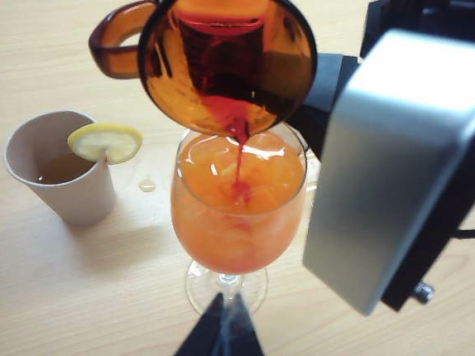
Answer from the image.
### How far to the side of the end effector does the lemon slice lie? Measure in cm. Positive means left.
11.6

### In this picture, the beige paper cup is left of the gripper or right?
left

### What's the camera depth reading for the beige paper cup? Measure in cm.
35.2

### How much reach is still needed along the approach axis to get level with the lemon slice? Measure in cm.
19.8

